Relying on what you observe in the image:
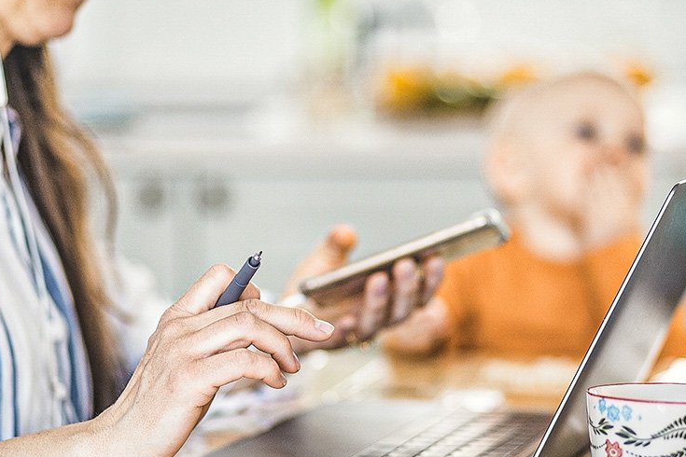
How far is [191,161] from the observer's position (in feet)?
10.3

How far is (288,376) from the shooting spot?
1.41 metres

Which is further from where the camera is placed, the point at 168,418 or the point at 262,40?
the point at 262,40

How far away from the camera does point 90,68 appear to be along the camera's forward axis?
4464 mm

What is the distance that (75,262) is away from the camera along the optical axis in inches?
53.9

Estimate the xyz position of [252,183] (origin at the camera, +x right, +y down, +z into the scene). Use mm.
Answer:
(-217, -108, 3162)

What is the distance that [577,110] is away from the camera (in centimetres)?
202

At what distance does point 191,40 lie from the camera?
440 centimetres

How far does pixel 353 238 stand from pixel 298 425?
0.35 metres

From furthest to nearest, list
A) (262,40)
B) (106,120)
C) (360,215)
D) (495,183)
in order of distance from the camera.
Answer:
1. (262,40)
2. (106,120)
3. (360,215)
4. (495,183)

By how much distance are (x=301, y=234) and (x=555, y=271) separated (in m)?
1.28

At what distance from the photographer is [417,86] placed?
10.8 feet

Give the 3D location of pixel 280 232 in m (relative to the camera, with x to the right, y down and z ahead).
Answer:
(-0.15, 0.01, 3.18)

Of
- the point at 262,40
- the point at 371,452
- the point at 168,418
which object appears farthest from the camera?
the point at 262,40

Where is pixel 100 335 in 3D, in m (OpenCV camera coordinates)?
(-0.25, 0.11, 1.36)

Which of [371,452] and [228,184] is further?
[228,184]

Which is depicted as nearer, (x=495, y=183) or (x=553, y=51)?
(x=495, y=183)

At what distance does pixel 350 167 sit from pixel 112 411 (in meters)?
2.20

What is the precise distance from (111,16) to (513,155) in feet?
8.78

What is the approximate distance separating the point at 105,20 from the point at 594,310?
2.88m

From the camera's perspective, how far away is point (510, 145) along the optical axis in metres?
2.05

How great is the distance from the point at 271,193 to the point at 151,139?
15.2 inches

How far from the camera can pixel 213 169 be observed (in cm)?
315
